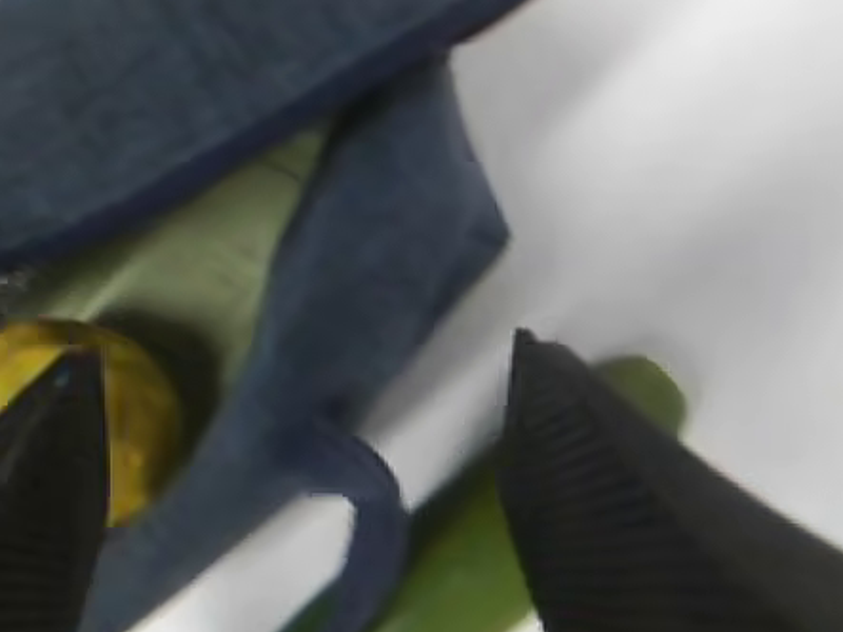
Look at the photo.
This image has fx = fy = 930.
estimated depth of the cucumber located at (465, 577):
0.273m
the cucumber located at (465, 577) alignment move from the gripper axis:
Right: 0.047m, then down: 0.135m
